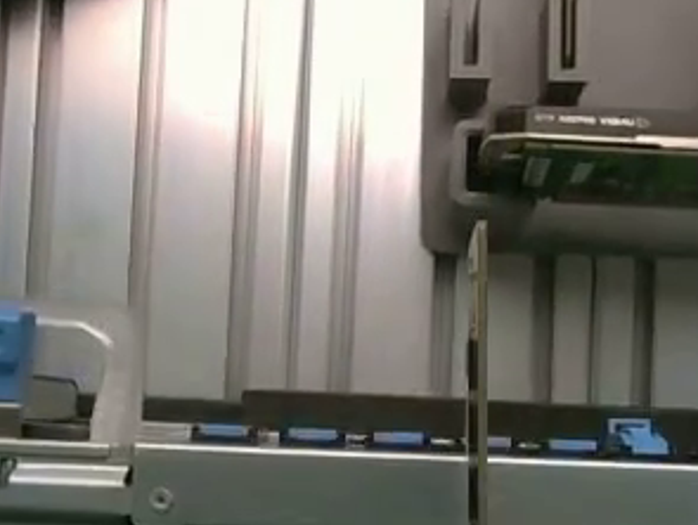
Would you say the point at (514, 308) sits under 0.68 metres away from the camera? Return a boolean.
true

Depth-wise, the point at (507, 358) or the point at (332, 469): which comes first? Reply in plain English.
The point at (332, 469), by the look of it.

Could you estimate how much farther the point at (17, 176) is from the camera than the point at (65, 455)? Roughly is fine. Reply in plain English.
About 0.18 metres.

Estimate depth: the point at (209, 521). Roughly is fine. Reply in plain English.
Roughly 0.19 metres from the viewpoint.

Camera-to-point at (543, 334) range? Roughly is fine. Reply in plain English.
I'd say 0.36 metres.

